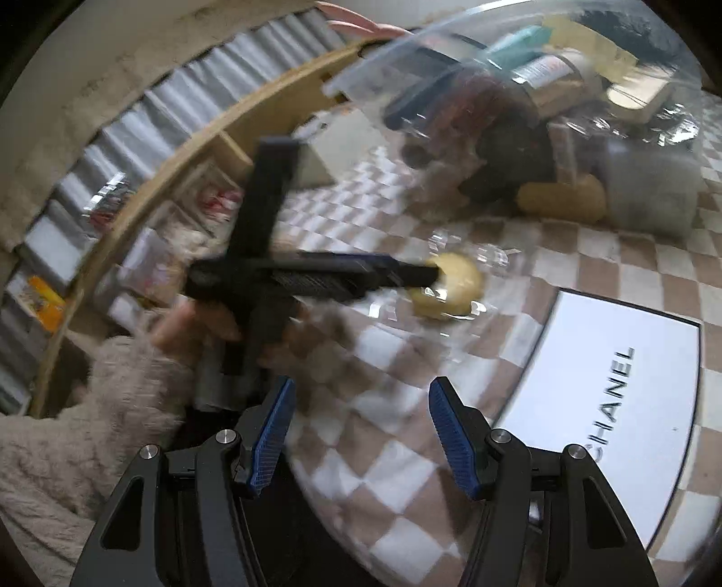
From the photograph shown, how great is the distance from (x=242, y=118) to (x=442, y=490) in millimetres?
913

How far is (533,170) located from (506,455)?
21.8 centimetres

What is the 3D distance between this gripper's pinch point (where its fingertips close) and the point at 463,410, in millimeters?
53

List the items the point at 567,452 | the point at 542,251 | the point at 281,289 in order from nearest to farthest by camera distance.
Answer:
the point at 567,452 < the point at 281,289 < the point at 542,251

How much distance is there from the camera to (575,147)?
13.2 centimetres

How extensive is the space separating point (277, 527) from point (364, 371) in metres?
0.148

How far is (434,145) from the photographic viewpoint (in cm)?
22.0

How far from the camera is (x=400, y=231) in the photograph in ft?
1.075

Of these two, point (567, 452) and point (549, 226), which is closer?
point (567, 452)

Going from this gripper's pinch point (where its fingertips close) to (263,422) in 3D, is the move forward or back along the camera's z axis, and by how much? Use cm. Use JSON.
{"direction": "back", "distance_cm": 5.0}

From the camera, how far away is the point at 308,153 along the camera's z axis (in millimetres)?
510

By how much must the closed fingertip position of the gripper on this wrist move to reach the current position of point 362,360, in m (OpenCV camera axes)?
(-0.002, 0.006, 0.100)

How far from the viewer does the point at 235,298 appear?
160 mm

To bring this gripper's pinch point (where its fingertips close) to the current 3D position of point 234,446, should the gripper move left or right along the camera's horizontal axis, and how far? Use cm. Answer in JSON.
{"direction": "left", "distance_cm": 3.8}

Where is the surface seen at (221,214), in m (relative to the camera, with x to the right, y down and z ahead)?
(-0.418, -0.282, 0.712)

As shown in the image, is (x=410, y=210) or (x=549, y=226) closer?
(x=549, y=226)

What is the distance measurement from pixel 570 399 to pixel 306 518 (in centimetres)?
19.2

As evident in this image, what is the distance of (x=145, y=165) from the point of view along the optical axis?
2.098ft

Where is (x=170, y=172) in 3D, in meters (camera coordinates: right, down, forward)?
(-0.492, -0.350, 0.521)

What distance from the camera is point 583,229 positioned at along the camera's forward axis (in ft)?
0.584

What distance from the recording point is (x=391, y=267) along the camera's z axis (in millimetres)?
167

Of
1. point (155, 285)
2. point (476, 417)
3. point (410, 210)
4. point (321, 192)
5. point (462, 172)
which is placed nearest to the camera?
point (476, 417)

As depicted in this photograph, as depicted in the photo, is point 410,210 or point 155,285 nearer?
point 410,210

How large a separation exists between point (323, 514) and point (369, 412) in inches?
3.32

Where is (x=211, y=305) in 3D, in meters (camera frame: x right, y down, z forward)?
(-0.096, -0.002, 0.159)

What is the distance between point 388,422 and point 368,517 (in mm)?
68

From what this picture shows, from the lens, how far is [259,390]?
0.205 metres
